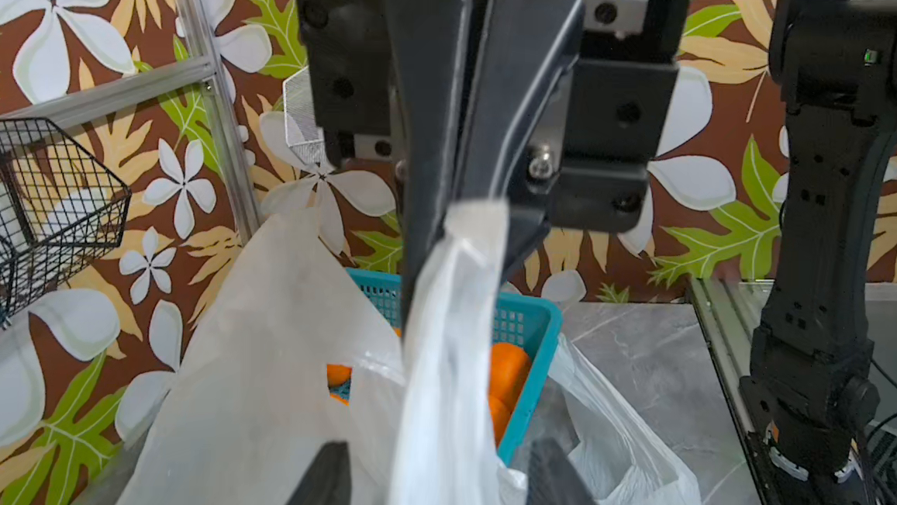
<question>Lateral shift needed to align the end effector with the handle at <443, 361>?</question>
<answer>Right 0.001 meters.</answer>
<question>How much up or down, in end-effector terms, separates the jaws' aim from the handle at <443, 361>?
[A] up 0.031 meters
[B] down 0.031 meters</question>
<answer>[A]</answer>
